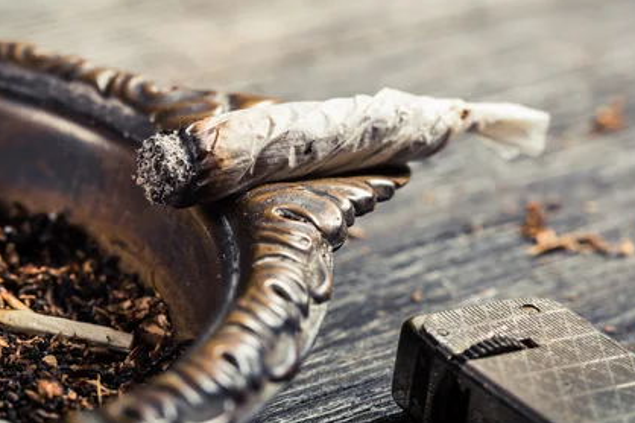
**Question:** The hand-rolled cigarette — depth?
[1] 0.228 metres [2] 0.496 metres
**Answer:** [1] 0.228 metres

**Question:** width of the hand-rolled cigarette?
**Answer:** 0.010 metres

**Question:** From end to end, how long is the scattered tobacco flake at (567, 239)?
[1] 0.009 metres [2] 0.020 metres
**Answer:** [2] 0.020 metres

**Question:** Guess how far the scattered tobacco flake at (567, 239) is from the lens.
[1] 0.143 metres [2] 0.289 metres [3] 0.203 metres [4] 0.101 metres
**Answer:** [2] 0.289 metres

